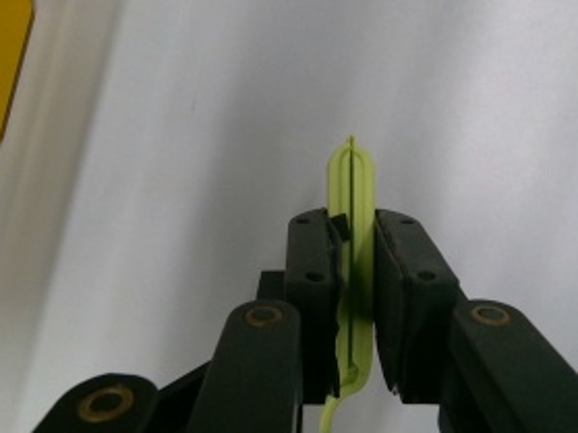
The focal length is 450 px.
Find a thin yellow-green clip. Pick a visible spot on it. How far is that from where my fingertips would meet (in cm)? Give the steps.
Where the fingertips would meet: at (361, 256), depth ≈ 11.2 cm
Thin yellow-green clip: at (349, 166), depth ≈ 9.7 cm
Forward = object depth - fingertip depth = 9.7 - 11.2 = -1.5 cm
Right of the fingertips ≈ -0.4 cm
Down from the fingertips ≈ -2.0 cm
Total distance = √(forward² + right² + down²) = √((-1.5)² + (-0.4)² + (-2.0)²) = 2.5 cm
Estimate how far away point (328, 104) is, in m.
0.140
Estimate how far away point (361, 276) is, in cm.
10.0
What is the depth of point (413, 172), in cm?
13.7
